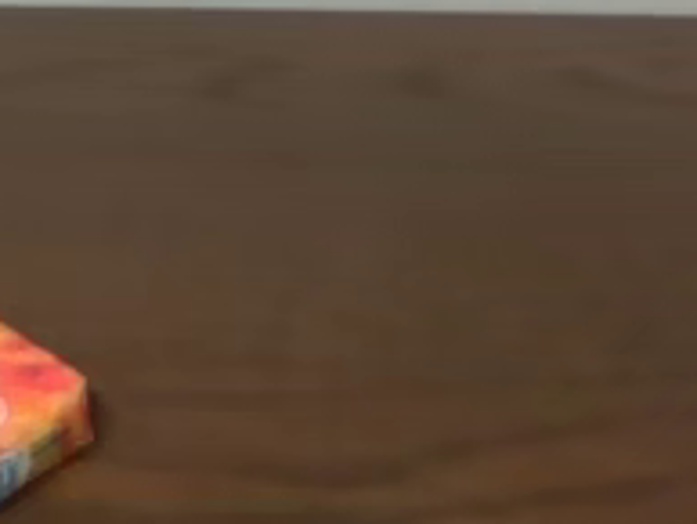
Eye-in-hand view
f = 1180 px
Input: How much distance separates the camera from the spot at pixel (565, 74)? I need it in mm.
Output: About 560 millimetres.
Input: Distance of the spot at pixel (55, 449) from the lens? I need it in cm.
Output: About 30.9 centimetres.
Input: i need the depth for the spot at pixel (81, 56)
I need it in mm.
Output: About 540 millimetres.
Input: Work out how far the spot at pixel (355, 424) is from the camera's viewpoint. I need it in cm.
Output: About 35.5 centimetres.
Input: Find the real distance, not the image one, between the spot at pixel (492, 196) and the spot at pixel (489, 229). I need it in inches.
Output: About 0.9 inches.
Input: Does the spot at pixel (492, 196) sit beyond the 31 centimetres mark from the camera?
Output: Yes.
